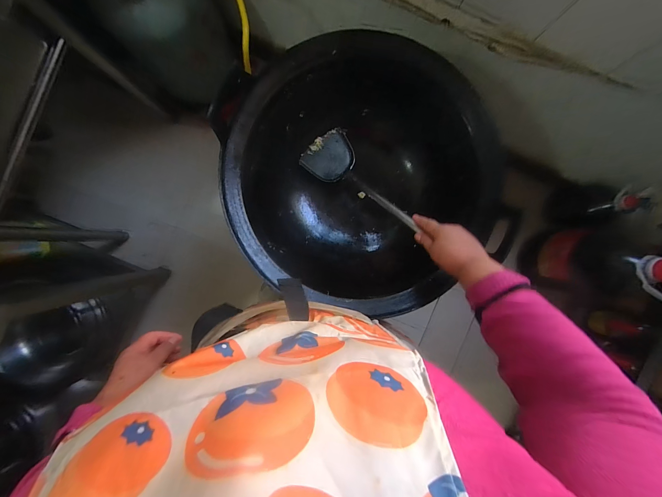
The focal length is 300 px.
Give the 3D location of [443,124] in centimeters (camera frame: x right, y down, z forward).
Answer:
(25.6, -28.2, 68.1)

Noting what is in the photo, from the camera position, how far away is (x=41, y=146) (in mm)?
1087

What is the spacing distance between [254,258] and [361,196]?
0.346 m

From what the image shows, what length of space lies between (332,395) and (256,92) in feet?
1.950

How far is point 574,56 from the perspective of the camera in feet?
2.481

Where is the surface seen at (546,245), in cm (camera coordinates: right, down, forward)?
(86.5, -1.2, 120.0)

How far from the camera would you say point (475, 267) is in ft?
1.480

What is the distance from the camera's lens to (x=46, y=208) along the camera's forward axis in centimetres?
113.3

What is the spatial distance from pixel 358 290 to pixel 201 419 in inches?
21.64

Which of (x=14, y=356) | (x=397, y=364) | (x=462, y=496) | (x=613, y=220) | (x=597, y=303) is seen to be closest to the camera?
(x=462, y=496)

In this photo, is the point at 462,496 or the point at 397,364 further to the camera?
the point at 397,364

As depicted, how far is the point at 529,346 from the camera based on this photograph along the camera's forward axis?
1.097 ft

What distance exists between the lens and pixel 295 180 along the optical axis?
0.768 meters

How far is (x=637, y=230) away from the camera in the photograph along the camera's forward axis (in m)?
1.045

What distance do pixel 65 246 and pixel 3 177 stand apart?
472mm

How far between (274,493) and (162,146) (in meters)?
1.415

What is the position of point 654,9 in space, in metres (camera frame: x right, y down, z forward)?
(0.639, -0.471, 0.590)

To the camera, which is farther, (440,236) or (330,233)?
(330,233)

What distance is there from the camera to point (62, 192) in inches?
45.68

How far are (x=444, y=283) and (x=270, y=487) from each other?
1.820 feet

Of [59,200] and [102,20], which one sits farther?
[59,200]

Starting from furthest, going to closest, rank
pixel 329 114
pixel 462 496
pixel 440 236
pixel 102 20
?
pixel 102 20 → pixel 329 114 → pixel 440 236 → pixel 462 496

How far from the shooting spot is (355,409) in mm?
193
